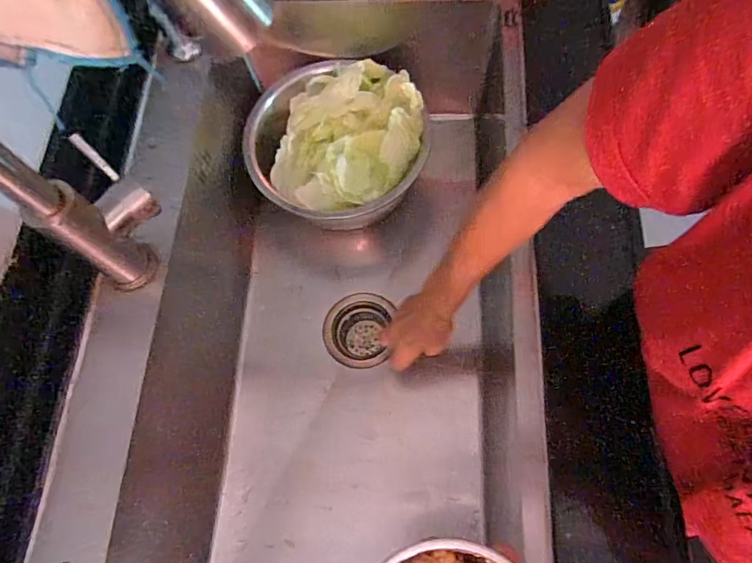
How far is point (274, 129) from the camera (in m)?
0.59
